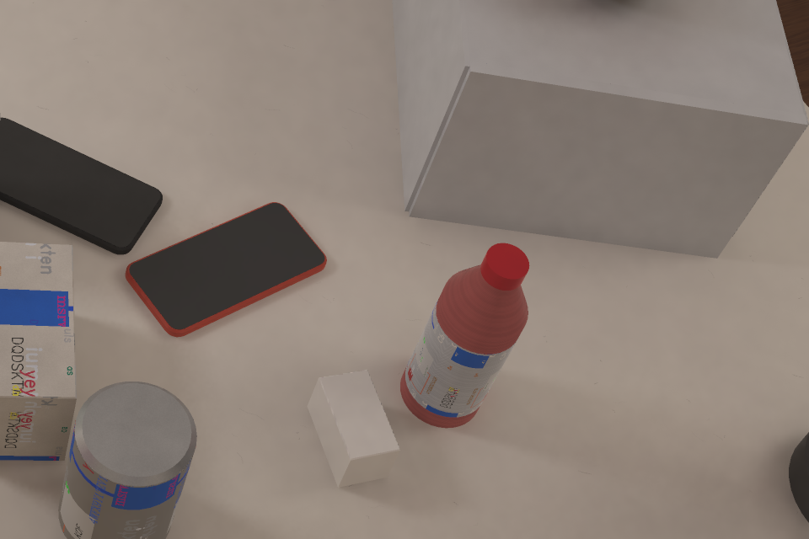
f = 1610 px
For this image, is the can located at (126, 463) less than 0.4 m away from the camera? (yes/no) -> No.
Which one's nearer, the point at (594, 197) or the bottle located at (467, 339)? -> The bottle located at (467, 339).
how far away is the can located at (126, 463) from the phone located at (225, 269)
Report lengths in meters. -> 0.26 m.
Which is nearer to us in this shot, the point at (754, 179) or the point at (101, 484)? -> The point at (101, 484).
